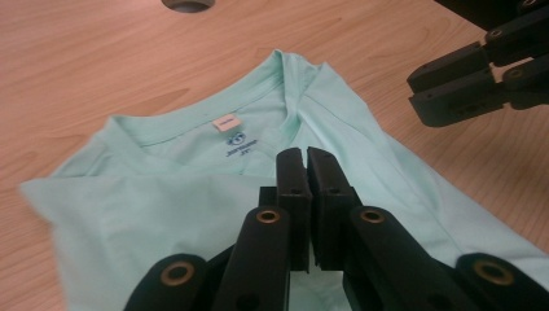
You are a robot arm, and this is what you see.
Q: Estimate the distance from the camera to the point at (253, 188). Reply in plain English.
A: The camera is 6.4 in from the point at (253, 188).
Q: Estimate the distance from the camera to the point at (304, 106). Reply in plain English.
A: The camera is 7.8 in from the point at (304, 106).
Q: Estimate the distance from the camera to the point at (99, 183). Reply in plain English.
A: The camera is 6.1 in from the point at (99, 183).
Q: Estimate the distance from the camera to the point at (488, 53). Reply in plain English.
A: The camera is 6.2 in from the point at (488, 53).
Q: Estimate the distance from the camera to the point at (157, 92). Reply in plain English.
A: The camera is 7.7 in from the point at (157, 92).
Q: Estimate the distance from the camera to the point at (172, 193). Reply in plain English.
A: The camera is 6.2 in from the point at (172, 193).
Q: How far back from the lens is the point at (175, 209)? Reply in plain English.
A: The point at (175, 209) sits about 6.0 in away.
